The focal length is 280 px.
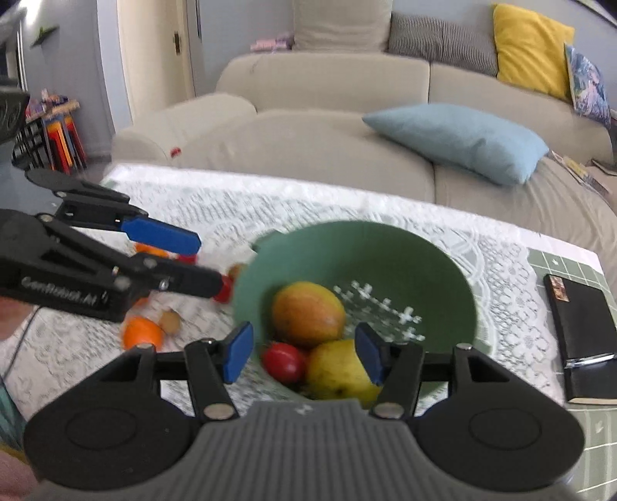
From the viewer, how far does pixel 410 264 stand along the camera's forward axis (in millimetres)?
284

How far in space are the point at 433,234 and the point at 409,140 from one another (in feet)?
1.161

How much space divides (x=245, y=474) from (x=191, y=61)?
3311mm

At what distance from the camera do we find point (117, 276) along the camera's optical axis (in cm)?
10.4

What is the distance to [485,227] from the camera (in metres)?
0.432

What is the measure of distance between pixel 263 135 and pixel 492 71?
99.8 cm

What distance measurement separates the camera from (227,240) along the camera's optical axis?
41.7 cm

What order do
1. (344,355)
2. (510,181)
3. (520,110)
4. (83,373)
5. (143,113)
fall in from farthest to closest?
(143,113) → (520,110) → (510,181) → (83,373) → (344,355)

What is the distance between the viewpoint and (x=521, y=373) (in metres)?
0.227

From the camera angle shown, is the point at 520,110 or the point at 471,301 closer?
the point at 471,301

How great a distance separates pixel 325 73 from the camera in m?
1.046

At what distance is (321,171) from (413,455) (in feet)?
1.986

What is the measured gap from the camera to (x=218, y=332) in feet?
0.961

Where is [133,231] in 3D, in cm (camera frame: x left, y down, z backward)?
(11.7, -1.9, -17.3)

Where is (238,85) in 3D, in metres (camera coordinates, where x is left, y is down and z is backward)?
(0.318, -0.834, -1.177)

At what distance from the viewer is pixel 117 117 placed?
1811mm

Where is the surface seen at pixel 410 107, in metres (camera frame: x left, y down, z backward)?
(-0.290, -0.420, -0.681)

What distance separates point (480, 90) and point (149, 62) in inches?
104.23

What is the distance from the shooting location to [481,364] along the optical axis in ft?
0.236

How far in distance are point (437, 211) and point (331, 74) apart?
0.912 meters

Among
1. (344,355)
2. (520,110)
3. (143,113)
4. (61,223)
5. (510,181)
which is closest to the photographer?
(61,223)

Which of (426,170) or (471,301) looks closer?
(471,301)

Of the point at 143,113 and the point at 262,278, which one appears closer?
the point at 262,278
